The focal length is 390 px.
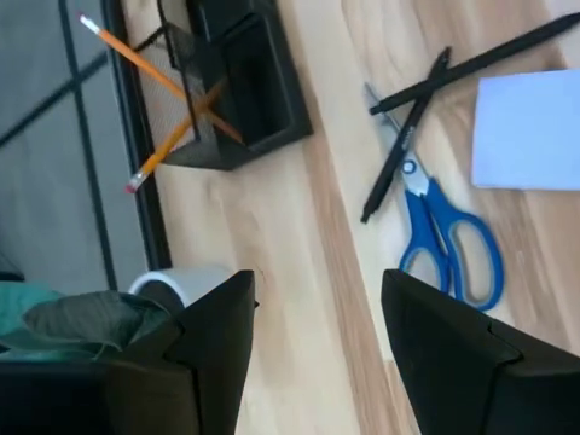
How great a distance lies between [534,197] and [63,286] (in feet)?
7.684

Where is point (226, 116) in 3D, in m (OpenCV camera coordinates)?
(-0.056, -0.089, 0.344)

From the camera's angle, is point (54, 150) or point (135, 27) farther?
point (54, 150)

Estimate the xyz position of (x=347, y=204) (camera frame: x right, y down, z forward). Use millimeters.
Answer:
(49, -11, 339)

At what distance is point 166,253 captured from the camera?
452 mm

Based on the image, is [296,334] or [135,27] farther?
[135,27]

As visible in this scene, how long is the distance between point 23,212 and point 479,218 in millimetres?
2662

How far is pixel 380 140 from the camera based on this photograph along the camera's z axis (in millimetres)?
324

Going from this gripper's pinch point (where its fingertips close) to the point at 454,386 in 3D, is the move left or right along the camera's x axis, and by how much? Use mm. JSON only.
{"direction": "right", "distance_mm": 21}

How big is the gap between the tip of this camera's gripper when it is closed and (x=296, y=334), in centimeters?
27.2

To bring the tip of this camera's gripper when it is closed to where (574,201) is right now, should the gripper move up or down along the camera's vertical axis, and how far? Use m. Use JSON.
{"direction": "up", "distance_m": 0.031}

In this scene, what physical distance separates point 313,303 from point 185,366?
30.8cm

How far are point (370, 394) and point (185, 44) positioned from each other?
0.333m

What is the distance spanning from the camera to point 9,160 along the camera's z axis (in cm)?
237.4

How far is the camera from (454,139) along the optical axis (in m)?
0.293

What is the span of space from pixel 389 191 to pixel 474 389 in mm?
264

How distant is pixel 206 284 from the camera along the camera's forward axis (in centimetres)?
37.0

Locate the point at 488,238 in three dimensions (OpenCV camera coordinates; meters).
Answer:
(0.140, 0.015, 0.275)

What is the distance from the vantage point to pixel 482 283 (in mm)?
283

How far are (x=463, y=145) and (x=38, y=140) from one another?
97.79 inches

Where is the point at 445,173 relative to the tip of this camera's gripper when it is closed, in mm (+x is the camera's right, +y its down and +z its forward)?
(108, -53, 187)

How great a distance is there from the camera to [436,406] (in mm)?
77

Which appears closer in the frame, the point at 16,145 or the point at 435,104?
the point at 435,104

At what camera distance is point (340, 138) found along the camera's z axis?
34.3 centimetres

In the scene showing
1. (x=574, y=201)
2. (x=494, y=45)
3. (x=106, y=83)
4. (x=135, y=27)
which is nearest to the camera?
(x=574, y=201)

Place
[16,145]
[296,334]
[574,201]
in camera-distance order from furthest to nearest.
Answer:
[16,145] > [296,334] > [574,201]

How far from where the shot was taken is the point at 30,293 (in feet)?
0.943
